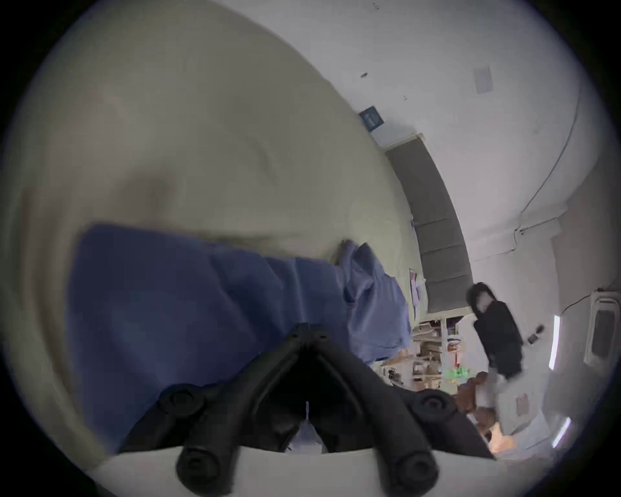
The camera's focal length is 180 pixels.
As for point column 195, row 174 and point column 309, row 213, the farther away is point column 309, row 213.
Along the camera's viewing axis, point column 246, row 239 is 13.9 cm out.
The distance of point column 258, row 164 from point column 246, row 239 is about 8.3 cm.
